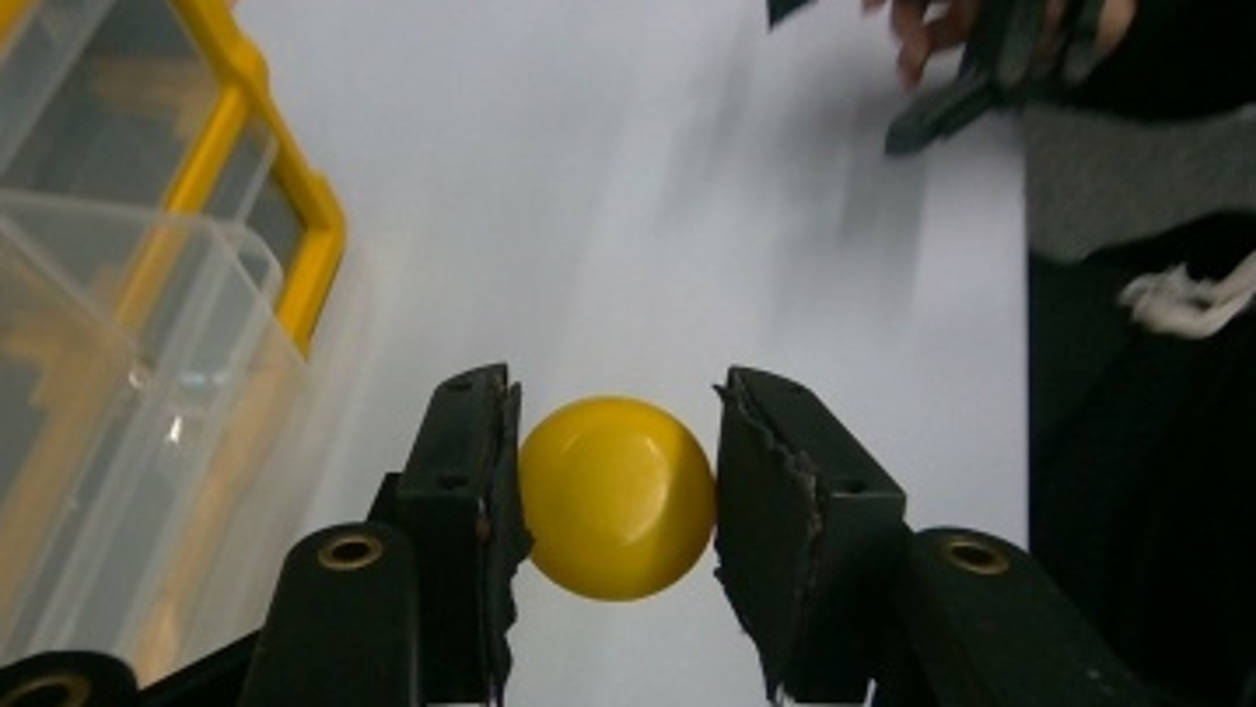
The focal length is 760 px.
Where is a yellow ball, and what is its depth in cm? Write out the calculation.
Position in the image: (614, 467)
Edge pixels: (617, 400), (617, 600)
Size in the image = 600 - 400 = 200 px
True size ~ 2.4 cm
Distance from the camera = focal length * true size / size in the image = 760 * 2.4 / 200 = 9.1 cm
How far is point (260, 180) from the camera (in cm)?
32.1
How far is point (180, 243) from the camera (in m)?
0.19
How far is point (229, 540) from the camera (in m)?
0.24
